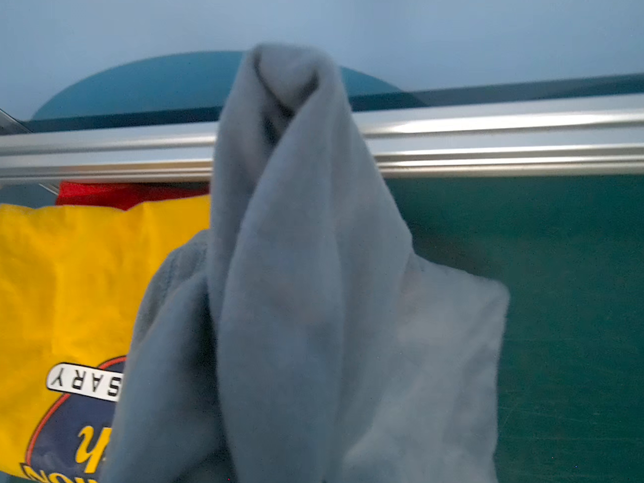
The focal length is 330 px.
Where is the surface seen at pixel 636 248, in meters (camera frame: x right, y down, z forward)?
(0.222, 0.005, 0.277)

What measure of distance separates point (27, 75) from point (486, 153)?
13.09 inches

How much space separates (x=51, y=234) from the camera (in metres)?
0.226

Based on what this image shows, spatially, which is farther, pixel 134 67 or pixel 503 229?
pixel 503 229

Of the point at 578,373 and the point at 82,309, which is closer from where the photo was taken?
the point at 82,309

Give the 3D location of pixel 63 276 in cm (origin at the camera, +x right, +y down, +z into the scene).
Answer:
(-19.0, 2.4, 21.9)

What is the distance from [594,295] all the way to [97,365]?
35.3 centimetres

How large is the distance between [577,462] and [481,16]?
0.268m

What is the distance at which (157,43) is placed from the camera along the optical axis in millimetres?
209

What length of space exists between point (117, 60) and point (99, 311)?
0.167 metres

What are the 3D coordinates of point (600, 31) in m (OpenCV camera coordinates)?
(0.148, -0.106, 0.211)

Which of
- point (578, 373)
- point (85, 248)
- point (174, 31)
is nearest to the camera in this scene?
point (174, 31)

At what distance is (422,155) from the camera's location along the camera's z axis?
0.219 m

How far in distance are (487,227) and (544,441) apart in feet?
0.477

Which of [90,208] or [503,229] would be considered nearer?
[90,208]

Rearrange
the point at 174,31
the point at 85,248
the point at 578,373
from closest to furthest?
the point at 174,31
the point at 85,248
the point at 578,373

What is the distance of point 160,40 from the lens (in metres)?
0.207

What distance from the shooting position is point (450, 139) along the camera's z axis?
0.709 ft

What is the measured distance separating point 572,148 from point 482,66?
2.72 inches

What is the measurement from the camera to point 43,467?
0.186 meters

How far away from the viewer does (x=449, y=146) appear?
0.215m

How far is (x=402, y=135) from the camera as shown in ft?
0.724

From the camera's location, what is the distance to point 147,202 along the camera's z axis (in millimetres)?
233
